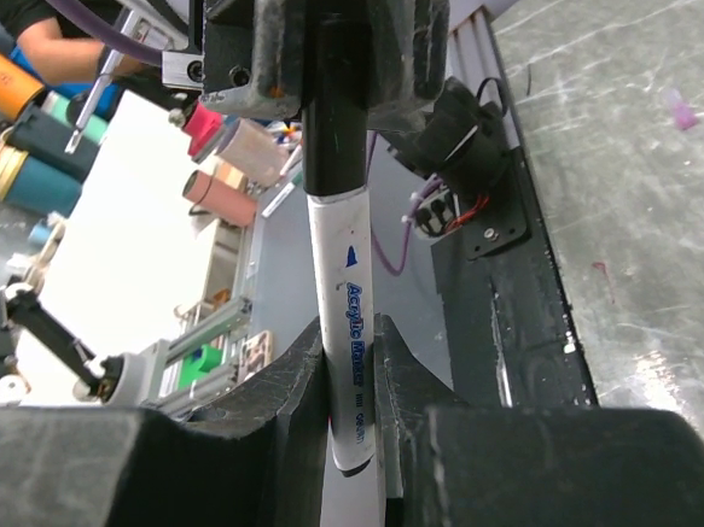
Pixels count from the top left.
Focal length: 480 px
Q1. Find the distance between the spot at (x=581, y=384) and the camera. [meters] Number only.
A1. 0.353

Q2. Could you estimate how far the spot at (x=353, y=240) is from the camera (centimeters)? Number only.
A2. 10.2

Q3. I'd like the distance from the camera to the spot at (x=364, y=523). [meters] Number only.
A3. 0.442

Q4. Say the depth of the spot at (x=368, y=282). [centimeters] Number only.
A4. 11.1

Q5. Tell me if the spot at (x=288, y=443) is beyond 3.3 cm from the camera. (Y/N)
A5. Y

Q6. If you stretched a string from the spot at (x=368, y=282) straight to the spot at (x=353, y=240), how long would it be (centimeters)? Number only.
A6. 1.3

